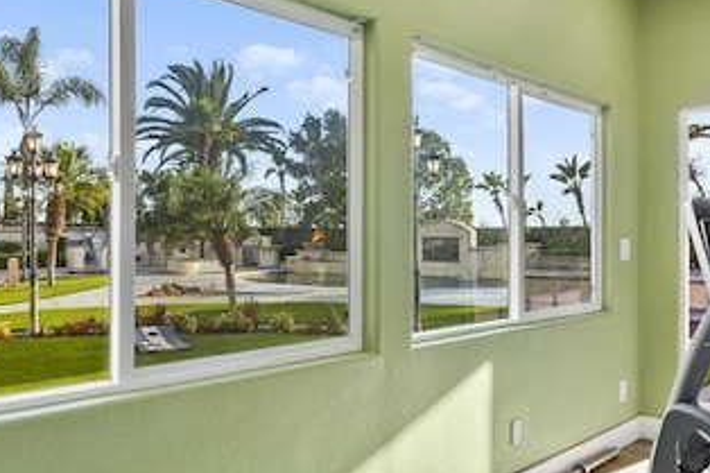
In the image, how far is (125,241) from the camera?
2.10 m

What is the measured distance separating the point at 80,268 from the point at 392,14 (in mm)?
1468

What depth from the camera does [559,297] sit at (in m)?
3.95

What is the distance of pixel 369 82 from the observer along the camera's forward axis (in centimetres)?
275

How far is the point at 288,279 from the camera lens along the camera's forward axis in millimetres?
2584

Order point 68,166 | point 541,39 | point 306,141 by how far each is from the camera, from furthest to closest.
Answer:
point 541,39 → point 306,141 → point 68,166

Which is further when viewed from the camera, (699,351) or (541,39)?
(541,39)

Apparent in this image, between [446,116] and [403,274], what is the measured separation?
79 cm

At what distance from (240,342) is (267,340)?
112 mm

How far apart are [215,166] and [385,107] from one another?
0.73 m

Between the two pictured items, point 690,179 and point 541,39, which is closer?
point 541,39

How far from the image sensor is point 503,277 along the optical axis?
3.60 meters

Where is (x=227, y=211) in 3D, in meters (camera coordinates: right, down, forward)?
(-0.41, -0.08, 2.42)

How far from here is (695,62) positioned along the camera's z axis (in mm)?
4219

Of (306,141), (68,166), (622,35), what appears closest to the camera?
(68,166)

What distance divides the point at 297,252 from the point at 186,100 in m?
0.66

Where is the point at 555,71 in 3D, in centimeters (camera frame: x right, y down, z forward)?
(100, -82, 370)

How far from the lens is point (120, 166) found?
2.09 metres

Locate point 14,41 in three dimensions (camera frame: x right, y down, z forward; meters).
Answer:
(-0.86, -0.49, 1.90)

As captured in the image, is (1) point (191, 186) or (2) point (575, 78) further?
(2) point (575, 78)

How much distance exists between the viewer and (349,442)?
2.60 m

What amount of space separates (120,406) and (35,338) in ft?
0.94

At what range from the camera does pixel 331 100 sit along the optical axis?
8.90 ft
